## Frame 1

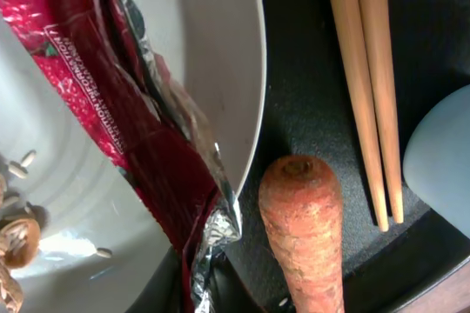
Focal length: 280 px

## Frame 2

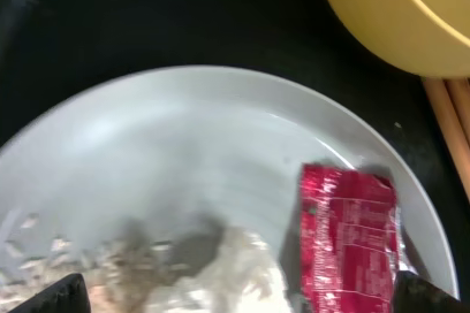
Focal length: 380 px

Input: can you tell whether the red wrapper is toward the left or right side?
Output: right
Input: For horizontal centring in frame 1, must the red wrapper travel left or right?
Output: right
